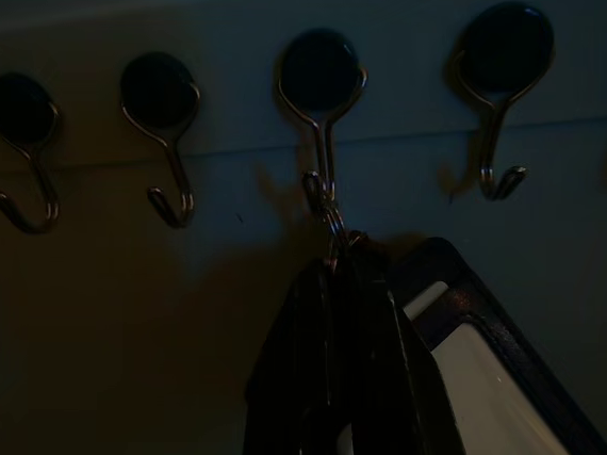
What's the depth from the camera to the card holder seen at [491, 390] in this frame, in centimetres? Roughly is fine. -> roughly 10 centimetres
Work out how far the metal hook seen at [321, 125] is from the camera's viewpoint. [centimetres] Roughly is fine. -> roughly 10 centimetres
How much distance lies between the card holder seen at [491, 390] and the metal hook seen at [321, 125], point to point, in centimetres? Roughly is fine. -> roughly 8 centimetres
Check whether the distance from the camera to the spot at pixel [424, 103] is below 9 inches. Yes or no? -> yes
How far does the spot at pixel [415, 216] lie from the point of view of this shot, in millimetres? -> roughly 118 millimetres
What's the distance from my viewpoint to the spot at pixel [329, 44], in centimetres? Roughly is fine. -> roughly 9 centimetres
